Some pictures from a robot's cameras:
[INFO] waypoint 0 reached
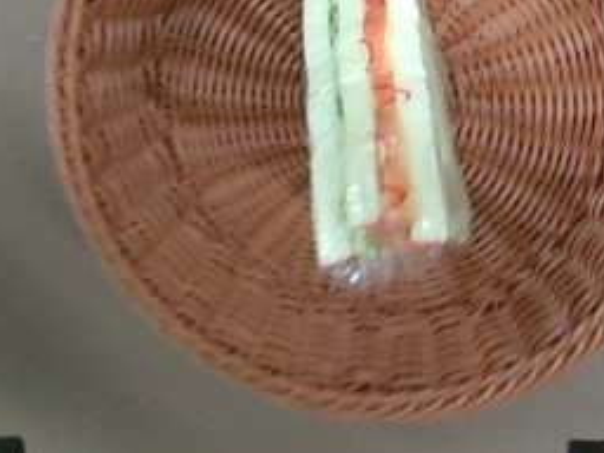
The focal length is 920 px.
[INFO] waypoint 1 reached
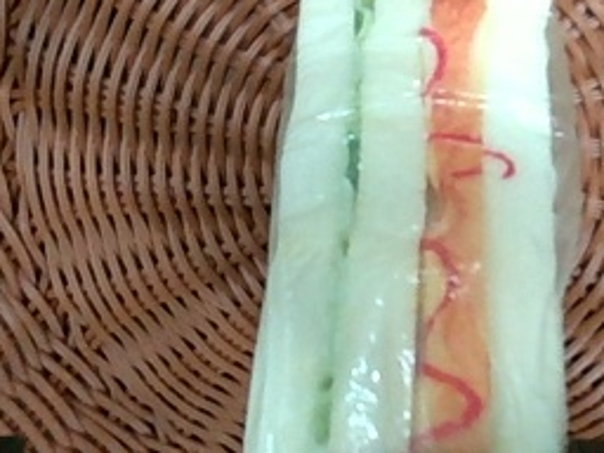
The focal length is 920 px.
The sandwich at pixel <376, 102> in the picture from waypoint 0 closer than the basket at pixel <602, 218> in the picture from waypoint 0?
Yep

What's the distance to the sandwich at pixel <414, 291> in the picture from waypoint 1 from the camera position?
150 mm

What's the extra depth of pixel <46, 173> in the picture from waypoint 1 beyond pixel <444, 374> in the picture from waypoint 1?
113 mm

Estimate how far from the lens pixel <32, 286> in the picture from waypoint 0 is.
519 mm

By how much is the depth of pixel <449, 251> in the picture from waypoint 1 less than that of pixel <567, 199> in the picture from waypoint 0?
277 mm

